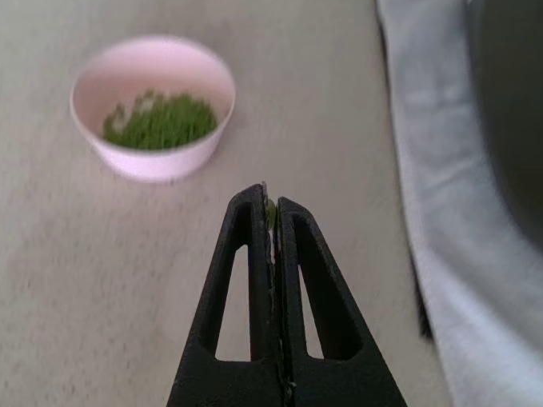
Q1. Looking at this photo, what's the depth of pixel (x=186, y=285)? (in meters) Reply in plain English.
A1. Pixel (x=186, y=285) sits 0.343m from the camera.

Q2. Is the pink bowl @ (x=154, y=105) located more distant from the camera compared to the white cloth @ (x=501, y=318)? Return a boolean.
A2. True

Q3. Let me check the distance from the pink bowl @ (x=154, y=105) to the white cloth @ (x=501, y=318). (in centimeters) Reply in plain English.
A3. The real-world distance between the pink bowl @ (x=154, y=105) and the white cloth @ (x=501, y=318) is approximately 29.8cm.

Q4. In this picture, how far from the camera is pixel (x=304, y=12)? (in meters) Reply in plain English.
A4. The camera is separated from pixel (x=304, y=12) by 0.535m.

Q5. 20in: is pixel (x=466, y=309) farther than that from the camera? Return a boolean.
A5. False

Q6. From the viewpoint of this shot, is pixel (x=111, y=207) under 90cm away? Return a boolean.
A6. True

